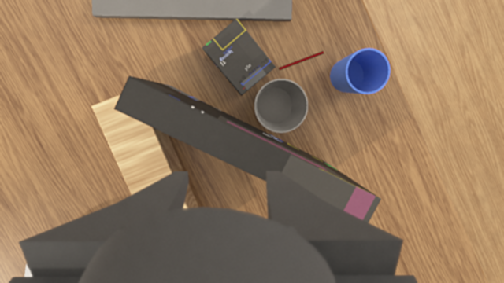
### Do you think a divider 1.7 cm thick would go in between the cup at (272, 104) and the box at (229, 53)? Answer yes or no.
No.

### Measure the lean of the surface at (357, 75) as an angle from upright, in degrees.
90

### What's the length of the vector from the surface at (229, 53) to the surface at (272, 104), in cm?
6.6

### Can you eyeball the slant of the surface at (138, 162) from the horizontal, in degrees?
0

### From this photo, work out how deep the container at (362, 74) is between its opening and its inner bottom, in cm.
5.1

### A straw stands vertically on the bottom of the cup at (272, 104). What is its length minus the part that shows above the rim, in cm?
5.0

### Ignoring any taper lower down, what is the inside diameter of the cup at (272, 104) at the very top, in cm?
4.4

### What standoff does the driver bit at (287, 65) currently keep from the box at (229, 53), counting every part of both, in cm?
0.5

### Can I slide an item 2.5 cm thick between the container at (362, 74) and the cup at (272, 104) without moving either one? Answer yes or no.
Yes.

